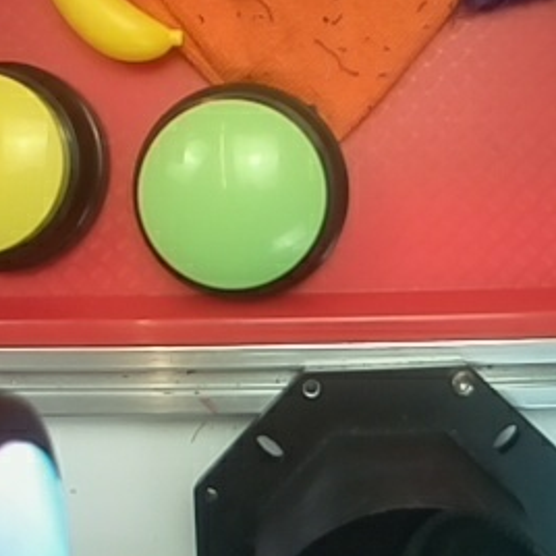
Would rotating the camera to the right push the tray at x=527, y=241 further from the centre of view?
No.
Would nudging the camera rightward bring the tray at x=527, y=241 closer to the middle of the view?
Yes.
